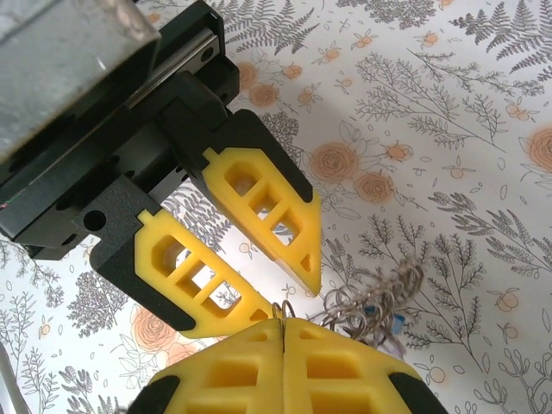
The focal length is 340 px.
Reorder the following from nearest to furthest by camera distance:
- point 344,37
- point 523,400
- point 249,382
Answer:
point 249,382, point 523,400, point 344,37

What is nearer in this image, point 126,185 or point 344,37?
point 126,185

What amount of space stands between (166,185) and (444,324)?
0.198 m

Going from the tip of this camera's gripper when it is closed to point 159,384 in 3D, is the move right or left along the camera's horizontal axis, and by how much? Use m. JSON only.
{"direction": "left", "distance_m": 0.023}

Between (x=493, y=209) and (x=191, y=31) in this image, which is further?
(x=493, y=209)

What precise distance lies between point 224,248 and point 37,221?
183 mm

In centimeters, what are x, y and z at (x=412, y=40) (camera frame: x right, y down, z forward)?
(13.2, -16.4, 32.9)

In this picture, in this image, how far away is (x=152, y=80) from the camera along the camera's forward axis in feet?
0.367

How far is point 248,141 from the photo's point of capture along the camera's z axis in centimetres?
11.4

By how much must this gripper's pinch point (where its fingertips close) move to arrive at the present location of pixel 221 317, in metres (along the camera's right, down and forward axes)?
(-0.020, 0.002, 0.020)

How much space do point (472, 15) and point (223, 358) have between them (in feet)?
1.292

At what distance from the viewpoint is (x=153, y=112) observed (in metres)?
0.107

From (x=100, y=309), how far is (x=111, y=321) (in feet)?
0.052

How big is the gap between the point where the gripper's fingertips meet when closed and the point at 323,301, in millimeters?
159

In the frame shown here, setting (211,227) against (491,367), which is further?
(211,227)

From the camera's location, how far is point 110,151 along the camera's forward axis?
103 mm

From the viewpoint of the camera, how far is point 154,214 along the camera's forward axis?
0.106 meters

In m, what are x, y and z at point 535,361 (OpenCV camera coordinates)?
(0.158, 0.096, 0.206)

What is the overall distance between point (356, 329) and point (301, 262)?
0.443ft

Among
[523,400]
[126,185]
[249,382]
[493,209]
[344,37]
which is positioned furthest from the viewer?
[344,37]

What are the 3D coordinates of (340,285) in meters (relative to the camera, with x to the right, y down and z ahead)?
(0.045, 0.058, 0.248)

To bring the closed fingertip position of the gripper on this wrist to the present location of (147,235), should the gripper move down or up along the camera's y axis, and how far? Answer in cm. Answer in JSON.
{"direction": "up", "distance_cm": 2.7}

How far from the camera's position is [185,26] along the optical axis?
113mm

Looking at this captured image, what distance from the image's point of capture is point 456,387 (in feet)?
0.682

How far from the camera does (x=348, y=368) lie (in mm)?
70

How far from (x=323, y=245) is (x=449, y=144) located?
0.134m

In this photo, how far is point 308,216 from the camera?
122mm
